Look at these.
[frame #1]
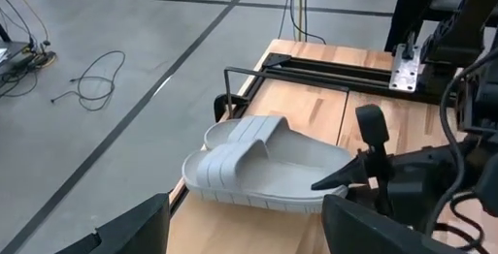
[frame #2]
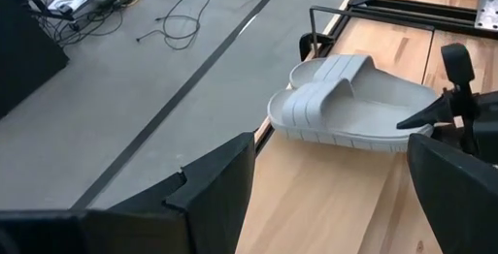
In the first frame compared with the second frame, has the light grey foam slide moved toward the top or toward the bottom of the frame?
toward the bottom
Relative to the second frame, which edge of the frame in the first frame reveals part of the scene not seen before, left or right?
right
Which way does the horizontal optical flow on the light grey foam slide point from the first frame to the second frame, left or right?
right
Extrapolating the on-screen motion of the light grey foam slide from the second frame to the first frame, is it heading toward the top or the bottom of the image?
the bottom
